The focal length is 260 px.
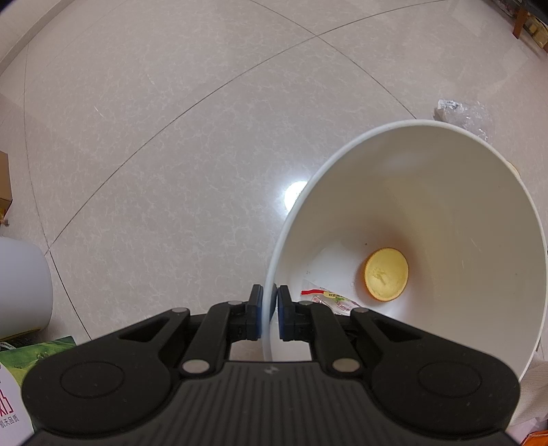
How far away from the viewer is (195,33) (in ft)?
1.50

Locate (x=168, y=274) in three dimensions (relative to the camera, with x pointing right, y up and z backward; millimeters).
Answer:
(-170, -70, -388)

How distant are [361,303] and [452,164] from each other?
225 millimetres

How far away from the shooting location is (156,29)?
46.7cm

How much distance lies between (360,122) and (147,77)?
46.2 centimetres

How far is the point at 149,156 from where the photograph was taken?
0.42 m

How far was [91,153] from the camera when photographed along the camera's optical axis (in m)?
0.42

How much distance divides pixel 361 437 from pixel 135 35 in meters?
0.82

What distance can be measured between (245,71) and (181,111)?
15.1cm

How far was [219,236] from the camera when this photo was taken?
396 millimetres

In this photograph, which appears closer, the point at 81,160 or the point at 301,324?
the point at 301,324

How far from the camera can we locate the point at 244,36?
45.2cm

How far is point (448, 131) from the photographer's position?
13.0 cm

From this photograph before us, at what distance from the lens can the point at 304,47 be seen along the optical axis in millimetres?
445

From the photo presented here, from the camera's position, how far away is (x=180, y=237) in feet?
1.30

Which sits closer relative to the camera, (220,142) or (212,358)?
(212,358)

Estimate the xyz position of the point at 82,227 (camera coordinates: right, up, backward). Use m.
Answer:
(-0.373, 0.006, -0.399)

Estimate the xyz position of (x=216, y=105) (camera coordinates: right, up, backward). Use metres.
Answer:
(-0.105, 0.233, -0.427)

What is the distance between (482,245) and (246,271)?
0.32m

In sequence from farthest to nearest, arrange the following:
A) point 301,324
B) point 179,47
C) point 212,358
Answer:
1. point 179,47
2. point 301,324
3. point 212,358

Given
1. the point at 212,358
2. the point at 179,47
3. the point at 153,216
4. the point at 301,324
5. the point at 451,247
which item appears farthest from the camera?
the point at 179,47

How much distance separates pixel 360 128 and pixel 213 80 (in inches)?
11.70
